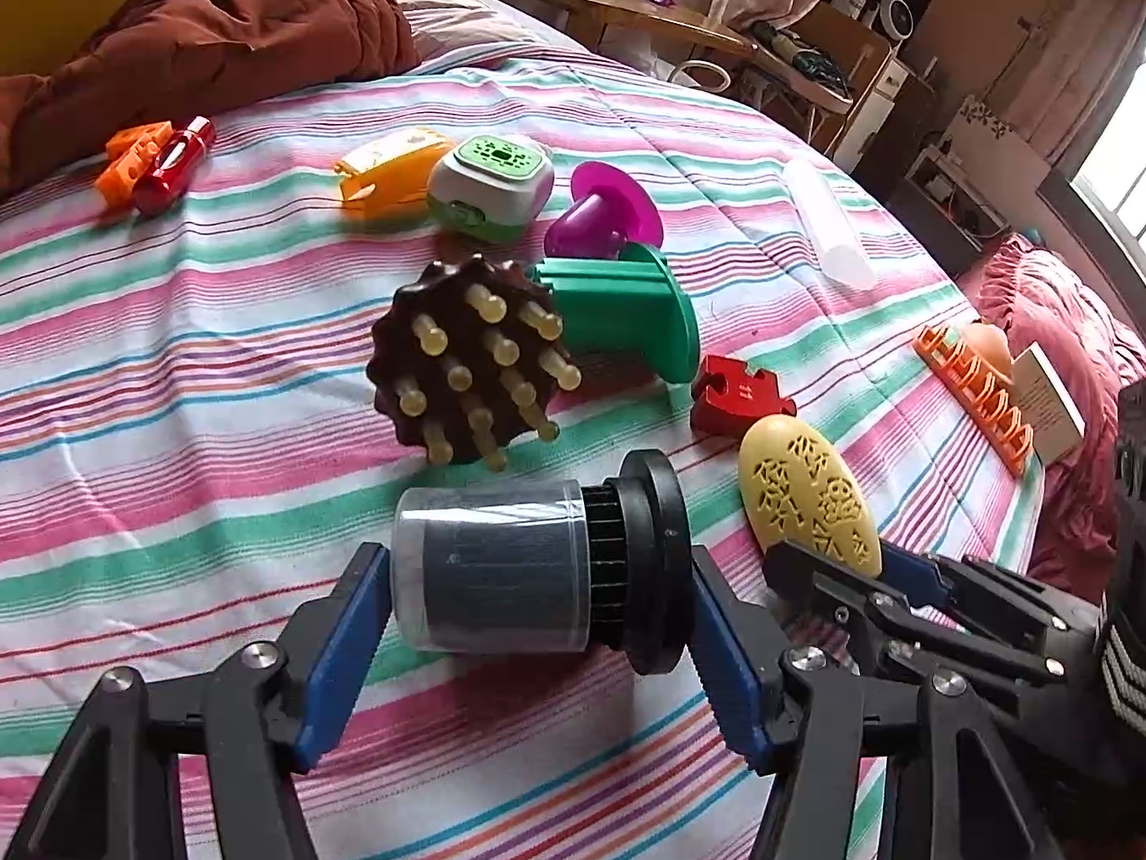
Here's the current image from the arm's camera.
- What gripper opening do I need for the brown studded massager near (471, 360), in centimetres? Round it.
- 6 cm
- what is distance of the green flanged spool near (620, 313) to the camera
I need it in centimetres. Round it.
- 19 cm
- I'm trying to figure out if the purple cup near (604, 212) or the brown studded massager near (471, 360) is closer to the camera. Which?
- The brown studded massager
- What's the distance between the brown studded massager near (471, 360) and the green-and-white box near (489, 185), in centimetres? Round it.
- 10 cm
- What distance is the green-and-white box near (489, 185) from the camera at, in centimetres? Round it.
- 21 cm
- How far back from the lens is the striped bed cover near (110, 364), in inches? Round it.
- 6 in
